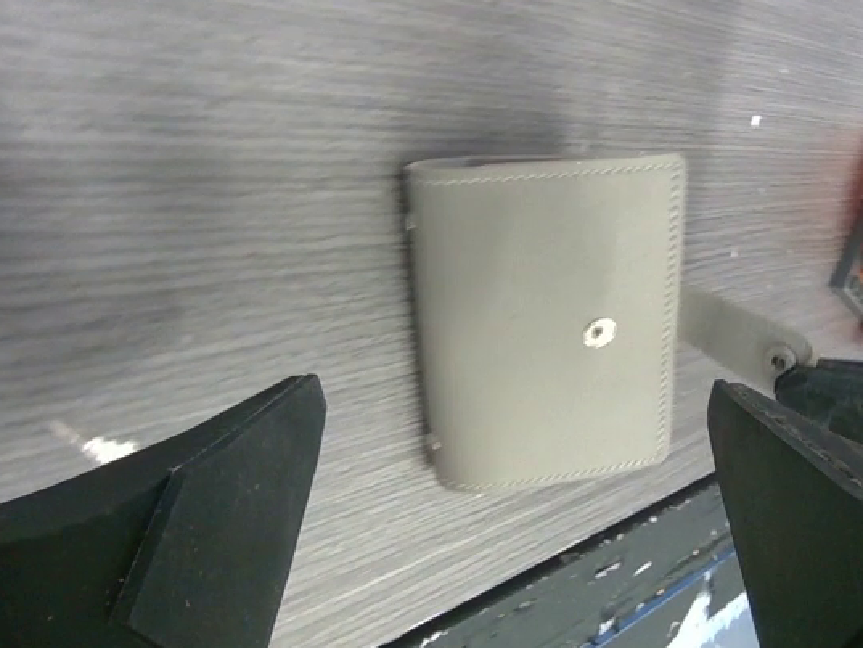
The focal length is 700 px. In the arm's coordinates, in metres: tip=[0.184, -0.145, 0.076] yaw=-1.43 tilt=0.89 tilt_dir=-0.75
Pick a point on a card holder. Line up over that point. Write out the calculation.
Card holder: pixel (547, 237)
Spot straight below the gripper: (351, 306)
Error right in the picture ~ 0.042 m
Error up in the picture ~ 0.018 m
Picture right, in the arm's axes = (cos(yaw), sin(yaw)) = (cos(-1.43), sin(-1.43)) = (0.140, -0.990)
Picture up, in the arm's axes = (-sin(yaw), cos(yaw)) = (0.990, 0.140)
Move = error right * picture right + error up * picture up = 0.042 * (0.140, -0.990) + 0.018 * (0.990, 0.140) = (0.024, -0.039) m
New position = tip + move = (0.184, -0.145) + (0.024, -0.039) = (0.208, -0.184) m
Length of the move = sqrt(0.024**2 + (-0.039)**2) = 0.046 m
Lined up before the move (within 0.02 m)? 0.046 >= 0.02, so no
